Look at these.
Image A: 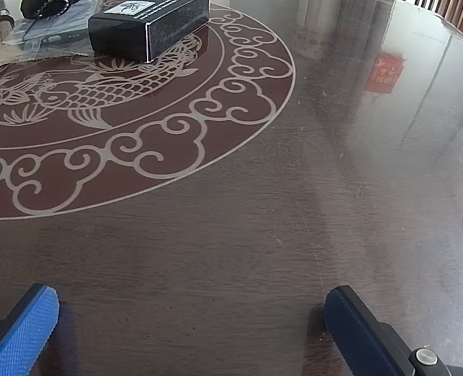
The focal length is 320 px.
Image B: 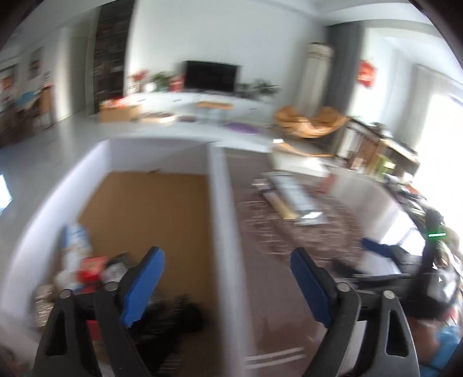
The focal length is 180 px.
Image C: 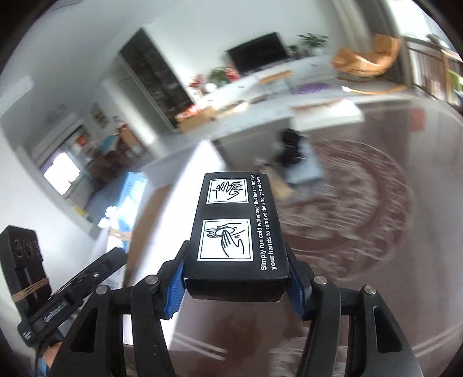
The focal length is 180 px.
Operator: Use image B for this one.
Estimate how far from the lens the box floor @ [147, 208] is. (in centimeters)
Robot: 35.5
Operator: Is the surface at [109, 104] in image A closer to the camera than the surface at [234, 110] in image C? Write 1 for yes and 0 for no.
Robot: 1
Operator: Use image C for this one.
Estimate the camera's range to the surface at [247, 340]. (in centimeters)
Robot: 19.2
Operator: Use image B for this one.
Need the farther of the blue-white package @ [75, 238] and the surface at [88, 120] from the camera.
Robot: surface at [88, 120]
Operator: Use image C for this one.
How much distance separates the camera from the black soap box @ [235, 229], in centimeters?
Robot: 11.2
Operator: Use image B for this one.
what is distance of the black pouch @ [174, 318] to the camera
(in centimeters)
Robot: 18.6
